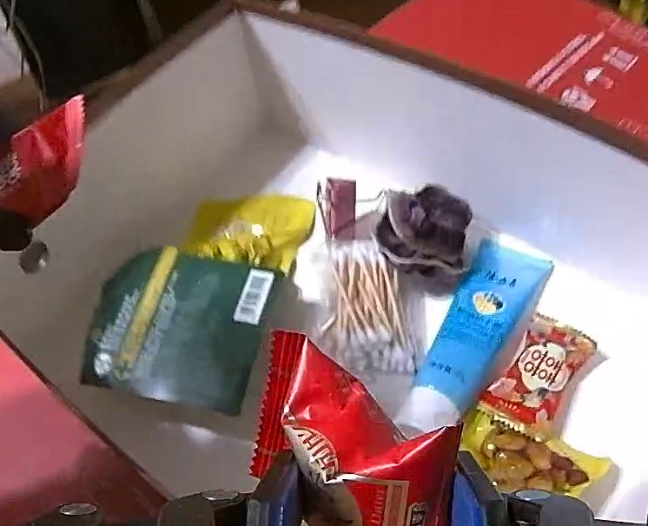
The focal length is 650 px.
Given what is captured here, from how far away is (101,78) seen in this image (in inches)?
55.65

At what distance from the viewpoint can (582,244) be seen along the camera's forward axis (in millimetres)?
346

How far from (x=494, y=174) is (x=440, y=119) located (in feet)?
0.142

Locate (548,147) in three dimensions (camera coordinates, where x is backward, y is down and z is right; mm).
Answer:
(-315, -60, 113)

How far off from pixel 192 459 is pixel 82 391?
8.4 cm

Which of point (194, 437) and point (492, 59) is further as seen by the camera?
point (492, 59)

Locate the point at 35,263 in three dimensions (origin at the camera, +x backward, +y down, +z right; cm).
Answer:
(-36.1, -0.2, -17.3)

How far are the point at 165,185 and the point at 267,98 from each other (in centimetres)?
9.7

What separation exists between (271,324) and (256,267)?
36mm

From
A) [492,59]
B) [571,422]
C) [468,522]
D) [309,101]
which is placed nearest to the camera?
[468,522]

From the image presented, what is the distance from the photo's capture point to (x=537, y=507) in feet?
0.290

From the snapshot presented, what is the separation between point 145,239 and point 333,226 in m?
0.132

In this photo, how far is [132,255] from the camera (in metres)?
0.422

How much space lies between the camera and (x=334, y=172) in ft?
1.451

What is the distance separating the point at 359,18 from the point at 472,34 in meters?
1.240

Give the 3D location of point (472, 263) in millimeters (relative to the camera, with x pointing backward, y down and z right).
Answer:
(-376, 0, 87)

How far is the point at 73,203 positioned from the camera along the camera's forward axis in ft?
1.193

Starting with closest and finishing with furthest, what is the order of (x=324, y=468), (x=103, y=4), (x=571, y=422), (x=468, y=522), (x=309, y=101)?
1. (x=468, y=522)
2. (x=324, y=468)
3. (x=571, y=422)
4. (x=309, y=101)
5. (x=103, y=4)

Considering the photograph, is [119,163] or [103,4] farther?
[103,4]

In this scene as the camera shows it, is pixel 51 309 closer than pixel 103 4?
Yes

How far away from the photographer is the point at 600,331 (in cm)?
34.1

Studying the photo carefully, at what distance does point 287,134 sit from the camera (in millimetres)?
472

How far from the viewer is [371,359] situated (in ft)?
1.123
